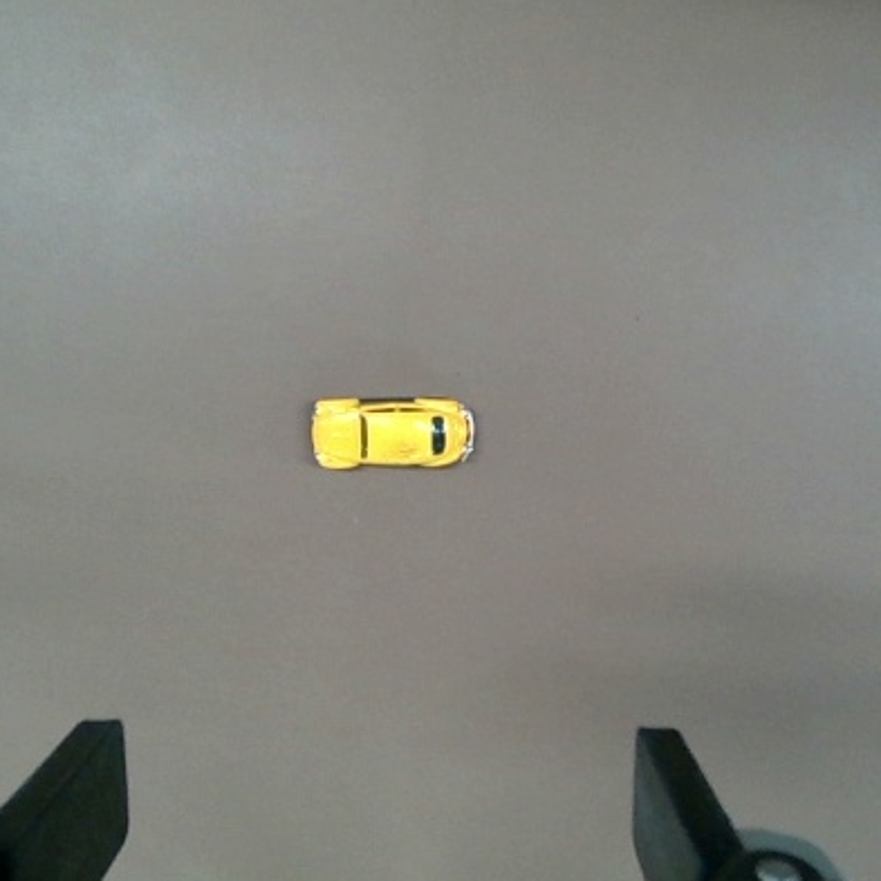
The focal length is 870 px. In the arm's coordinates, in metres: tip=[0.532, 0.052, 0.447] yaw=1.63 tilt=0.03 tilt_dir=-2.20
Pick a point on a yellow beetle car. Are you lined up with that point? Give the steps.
Yellow beetle car: at (427, 431)
Where the gripper would land: (435, 457)
Error right in the picture: about -0.005 m
Error up in the picture: about 0.017 m
Picture right, in the arm's axes = (cos(yaw), sin(yaw)) = (cos(1.63), sin(1.63)) = (-0.059, 0.998)
Picture up, in the arm's axes = (-sin(yaw), cos(yaw)) = (-0.998, -0.059)
Move = error right * picture right + error up * picture up = -0.005 * (-0.059, 0.998) + 0.017 * (-0.998, -0.059) = (-0.017, -0.006) m
Goal = tip + move = (0.532, 0.052) + (-0.017, -0.006) = (0.515, 0.046) m
Length of the move = sqrt((-0.017)^2 + (-0.006)^2) = 0.018 m
Lined up (within 0.02 m)? 0.018 < 0.02, so yes
